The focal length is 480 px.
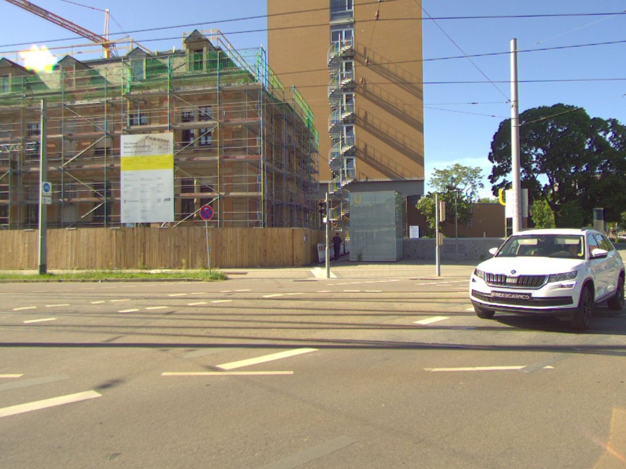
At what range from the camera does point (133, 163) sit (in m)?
24.9

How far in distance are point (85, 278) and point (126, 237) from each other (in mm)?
5205

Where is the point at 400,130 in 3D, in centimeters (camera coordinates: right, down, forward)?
(973, -1121, 5360)

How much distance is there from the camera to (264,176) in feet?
106

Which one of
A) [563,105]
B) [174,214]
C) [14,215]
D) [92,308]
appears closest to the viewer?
[92,308]

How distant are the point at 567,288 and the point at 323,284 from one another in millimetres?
8986

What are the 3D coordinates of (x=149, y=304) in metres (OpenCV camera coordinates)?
(-3.78, 1.57, 10.93)

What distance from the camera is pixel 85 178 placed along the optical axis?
30345 millimetres

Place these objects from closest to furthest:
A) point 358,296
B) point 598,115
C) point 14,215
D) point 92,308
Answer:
point 92,308, point 358,296, point 14,215, point 598,115

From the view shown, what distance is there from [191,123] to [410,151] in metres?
31.7

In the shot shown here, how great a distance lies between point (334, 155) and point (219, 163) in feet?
93.6

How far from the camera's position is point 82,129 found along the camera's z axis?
30503 mm

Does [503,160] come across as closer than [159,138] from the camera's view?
No

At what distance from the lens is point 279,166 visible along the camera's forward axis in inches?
1268

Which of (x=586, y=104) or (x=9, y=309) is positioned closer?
(x=9, y=309)

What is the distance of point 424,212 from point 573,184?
22.8 meters

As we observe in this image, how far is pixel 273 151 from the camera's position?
34343mm

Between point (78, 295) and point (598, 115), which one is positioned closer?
point (78, 295)

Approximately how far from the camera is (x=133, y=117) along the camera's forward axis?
29393 millimetres

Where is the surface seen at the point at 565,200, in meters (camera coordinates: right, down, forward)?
(35.63, -4.73, 69.90)

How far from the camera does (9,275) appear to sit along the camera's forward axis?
766 inches

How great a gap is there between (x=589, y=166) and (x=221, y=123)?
71234 mm

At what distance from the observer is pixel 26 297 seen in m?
12.7
